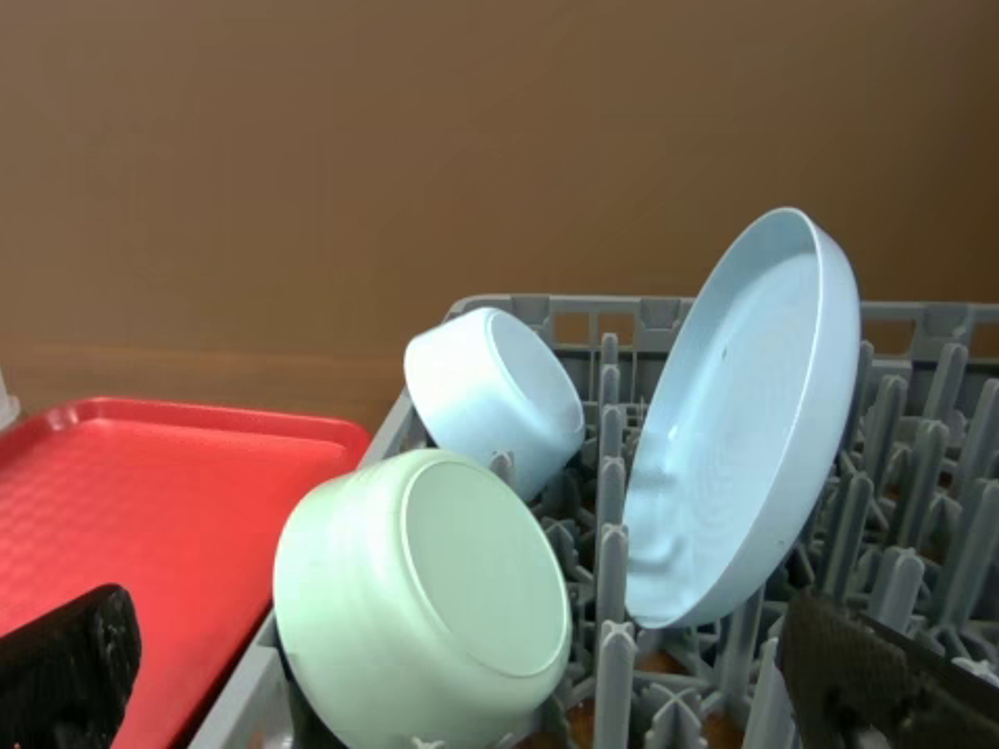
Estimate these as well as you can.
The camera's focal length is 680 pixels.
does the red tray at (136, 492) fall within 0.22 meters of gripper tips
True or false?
false
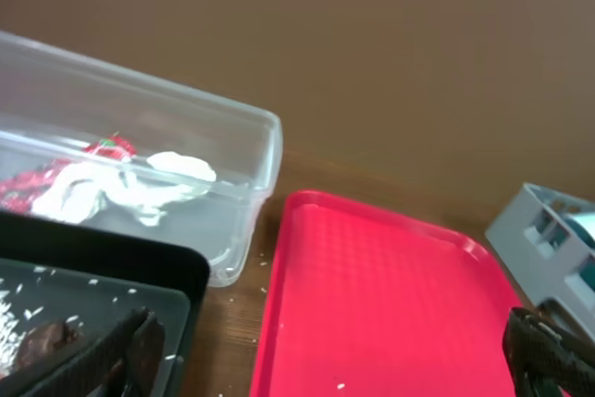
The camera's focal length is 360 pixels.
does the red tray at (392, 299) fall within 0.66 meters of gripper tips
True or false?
true
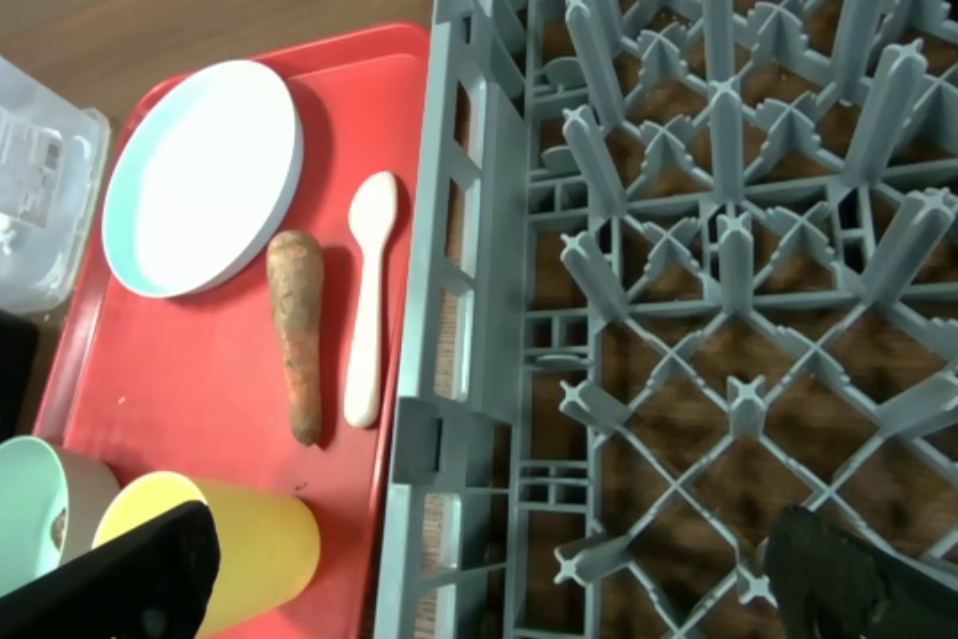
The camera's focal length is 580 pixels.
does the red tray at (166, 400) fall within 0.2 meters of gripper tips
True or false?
false
